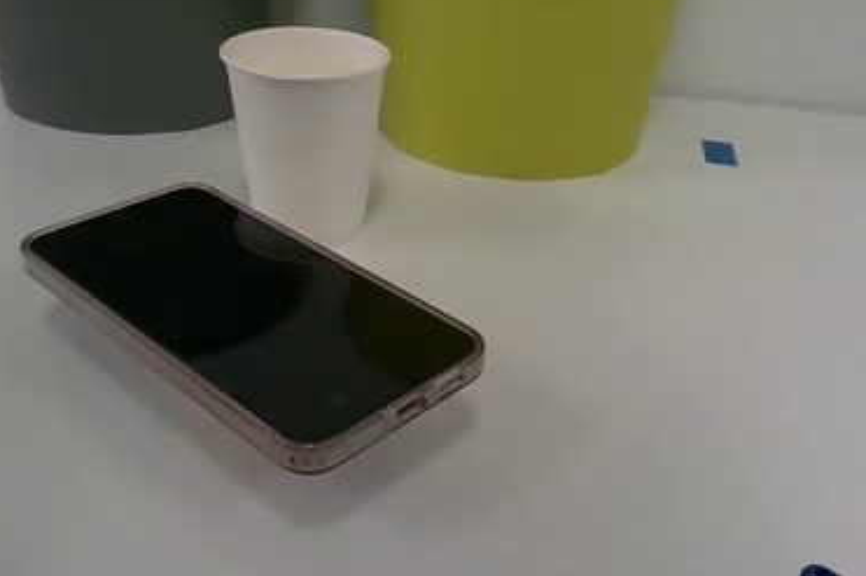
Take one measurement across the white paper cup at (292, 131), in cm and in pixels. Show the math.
Real size ≈ 6.1 cm
Edge pixels: (237, 124), (376, 144)
Size in pixels = √((376 - 237)² + (144 - 124)²) = 140 px
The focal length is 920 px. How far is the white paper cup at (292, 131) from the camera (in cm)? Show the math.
Distance from the camera = focal length × real size / size in pixels = 920 × 6.1 / 140 = 40.1 cm
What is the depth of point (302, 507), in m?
0.28
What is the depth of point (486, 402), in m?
0.33
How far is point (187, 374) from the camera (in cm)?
27.1
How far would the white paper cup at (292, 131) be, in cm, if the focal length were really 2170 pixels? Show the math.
Distance from the camera = focal length × real size / size in pixels = 2170 × 6.1 / 140 = 94.5 cm
